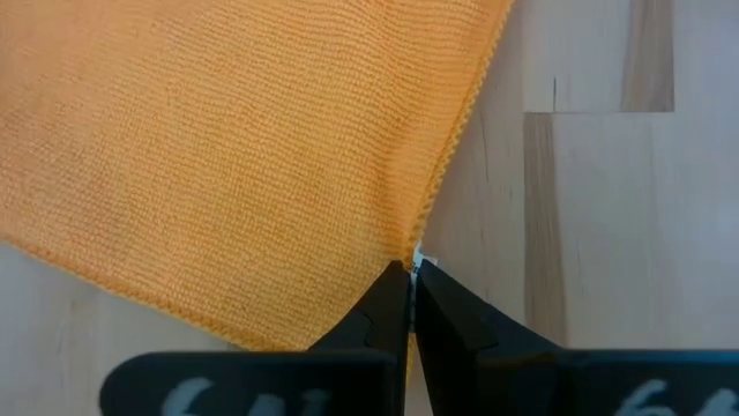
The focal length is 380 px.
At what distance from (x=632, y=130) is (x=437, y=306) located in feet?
0.29

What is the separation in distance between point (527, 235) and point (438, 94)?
0.170 feet

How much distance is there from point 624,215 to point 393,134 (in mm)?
75

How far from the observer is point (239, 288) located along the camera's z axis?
11.7 centimetres

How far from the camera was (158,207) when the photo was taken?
0.12 metres

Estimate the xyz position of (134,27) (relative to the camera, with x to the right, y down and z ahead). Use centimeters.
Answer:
(-8.1, -6.3, 12.6)

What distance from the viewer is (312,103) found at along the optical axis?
120 millimetres

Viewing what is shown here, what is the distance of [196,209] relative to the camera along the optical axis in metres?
0.12

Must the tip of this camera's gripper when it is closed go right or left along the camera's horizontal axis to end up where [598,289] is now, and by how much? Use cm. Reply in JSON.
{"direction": "right", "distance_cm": 5.9}

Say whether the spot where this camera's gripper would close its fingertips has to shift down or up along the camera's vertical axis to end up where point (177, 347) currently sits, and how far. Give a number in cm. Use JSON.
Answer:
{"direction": "down", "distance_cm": 2.4}

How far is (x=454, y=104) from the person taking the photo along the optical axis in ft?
0.38

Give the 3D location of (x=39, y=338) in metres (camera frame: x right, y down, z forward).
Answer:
(-0.108, 0.041, 0.120)

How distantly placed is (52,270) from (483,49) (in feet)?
0.51

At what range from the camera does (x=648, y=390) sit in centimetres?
3.5

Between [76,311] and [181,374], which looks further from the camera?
[76,311]

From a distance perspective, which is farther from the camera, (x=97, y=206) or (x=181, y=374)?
(x=97, y=206)

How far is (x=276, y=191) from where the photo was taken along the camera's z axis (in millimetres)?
119

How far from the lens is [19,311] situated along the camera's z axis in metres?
0.12

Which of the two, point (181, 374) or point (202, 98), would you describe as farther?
point (202, 98)

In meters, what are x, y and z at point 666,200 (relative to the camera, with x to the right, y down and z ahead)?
(0.090, -0.003, 0.113)

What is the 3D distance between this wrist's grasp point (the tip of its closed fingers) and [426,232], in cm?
1.6

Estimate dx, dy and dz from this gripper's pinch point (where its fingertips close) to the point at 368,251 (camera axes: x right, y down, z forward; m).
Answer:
(-0.011, -0.007, 0.005)

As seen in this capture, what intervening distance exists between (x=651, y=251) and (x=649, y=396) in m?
0.10

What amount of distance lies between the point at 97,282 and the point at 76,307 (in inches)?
0.45

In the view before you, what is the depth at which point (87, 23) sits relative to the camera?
0.416 feet
